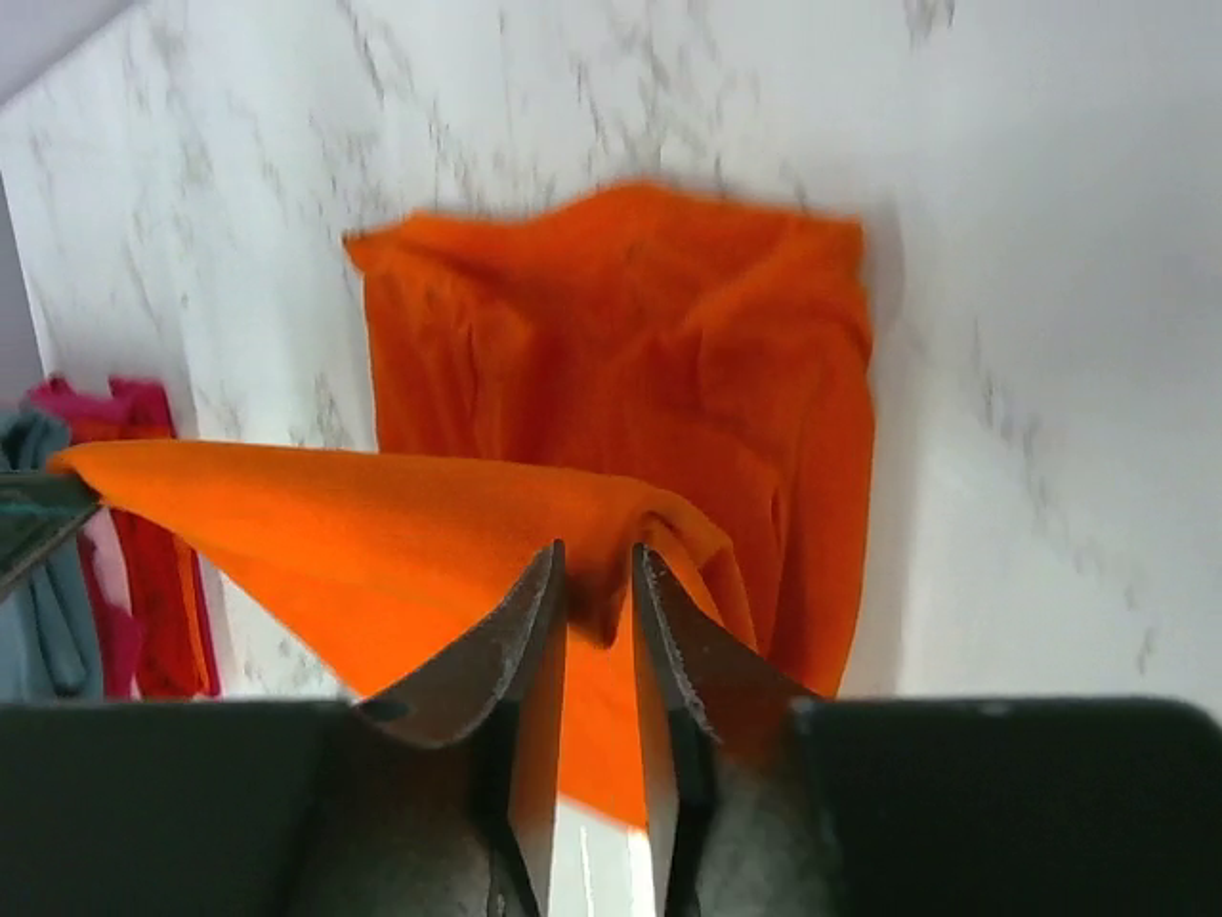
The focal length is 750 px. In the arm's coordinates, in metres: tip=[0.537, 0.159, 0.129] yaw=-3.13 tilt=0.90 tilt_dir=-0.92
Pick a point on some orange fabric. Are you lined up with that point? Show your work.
Orange fabric: at (659, 344)
Going straight down, the gripper lands at: (599, 564)
Gap right in the image ≈ -0.049 m (as if seen from straight overhead; perspective puts the point's pixel right of the landing spot)
Gap up in the image ≈ 0.041 m
Image right, in the arm's axes = (cos(yaw), sin(yaw)) = (cos(-3.13), sin(-3.13)) = (-1.000, -0.012)
Image up, in the arm's axes = (-sin(yaw), cos(yaw)) = (0.012, -1.000)
Move = gap right · image right + gap up · image up = -0.049 · (-1.000, -0.012) + 0.041 · (0.012, -1.000) = (0.049, -0.040) m
Goal = tip + move = (0.537, 0.159) + (0.049, -0.040) = (0.586, 0.119) m
Distance to move = √(0.049² + (-0.040)²) = 0.063 m
Lined up (within 0.02 m)? 0.063 ≥ 0.02, so no
